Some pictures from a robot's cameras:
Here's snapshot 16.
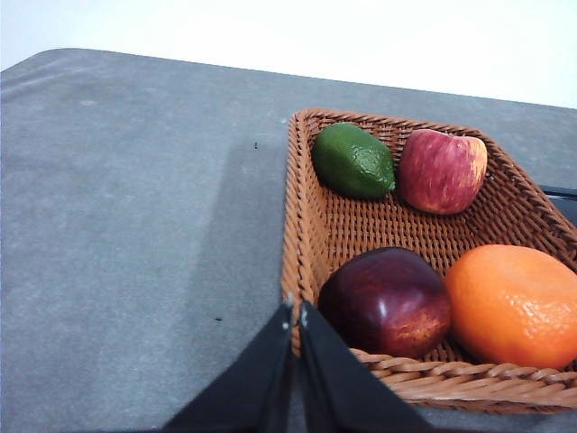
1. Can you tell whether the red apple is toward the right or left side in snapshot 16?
Right.
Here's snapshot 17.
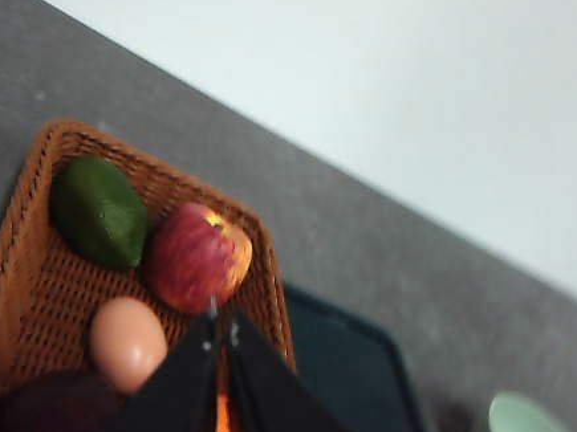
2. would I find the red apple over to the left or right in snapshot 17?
Left.
